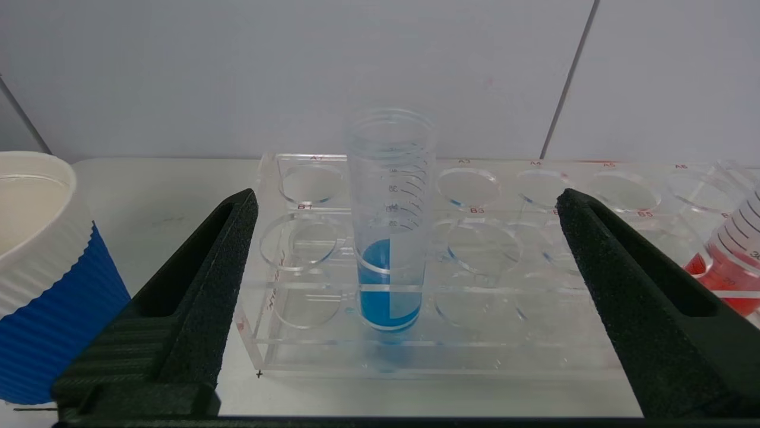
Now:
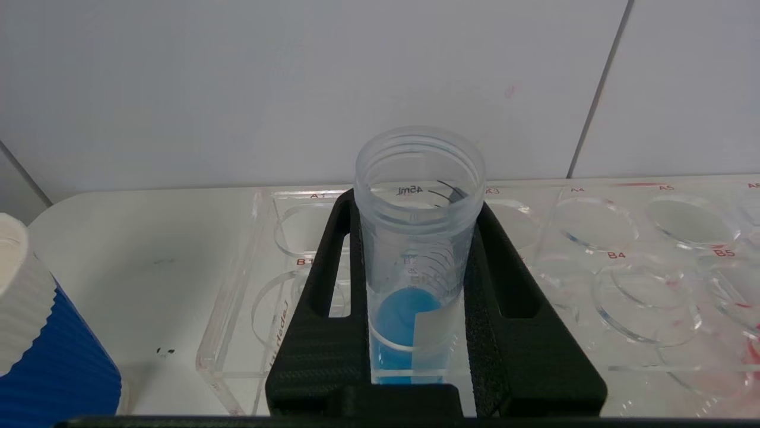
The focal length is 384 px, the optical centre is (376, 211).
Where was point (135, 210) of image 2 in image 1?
[142, 170]
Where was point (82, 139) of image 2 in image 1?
[96, 102]
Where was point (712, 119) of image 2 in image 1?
[646, 106]
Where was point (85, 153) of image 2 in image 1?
[98, 115]
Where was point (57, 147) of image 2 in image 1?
[71, 108]
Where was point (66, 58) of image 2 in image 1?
[89, 26]
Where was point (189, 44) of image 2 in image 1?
[204, 19]
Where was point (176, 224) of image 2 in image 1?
[181, 183]
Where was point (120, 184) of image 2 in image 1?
[128, 146]
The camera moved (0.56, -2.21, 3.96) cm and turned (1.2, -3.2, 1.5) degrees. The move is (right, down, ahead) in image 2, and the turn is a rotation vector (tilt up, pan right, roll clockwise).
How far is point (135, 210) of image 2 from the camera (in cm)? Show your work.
Same point in image 1: (142, 170)
Lens distortion: small
With the camera's turn undone = (142, 170) rotated by (-1.2, 3.2, -1.5) degrees = (170, 185)
Parallax in x = 170 - 135 = 35 px
Pixels from centre = 170 - 376 = -206 px
Depth = (focal length × move right - pixels from centre × move ahead) / parallax = (384 × 0.56 - (-206) × 3.96) / 35 = (215.04 - (-815.76)) / 35 = 1030.8 / 35 = 29.5 cm
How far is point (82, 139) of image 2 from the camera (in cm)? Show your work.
Same point in image 1: (96, 102)
Lens distortion: small
With the camera's turn undone = (96, 102) rotated by (-1.2, 3.2, -1.5) degrees = (126, 121)
Parallax in x = 126 - 82 = 44 px
Pixels from centre = 126 - 376 = -250 px
Depth = (focal length × move right - pixels from centre × move ahead) / parallax = (384 × 0.56 - (-250) × 3.96) / 44 = (215.04 - (-990)) / 44 = 1205.04 / 44 = 27.4 cm
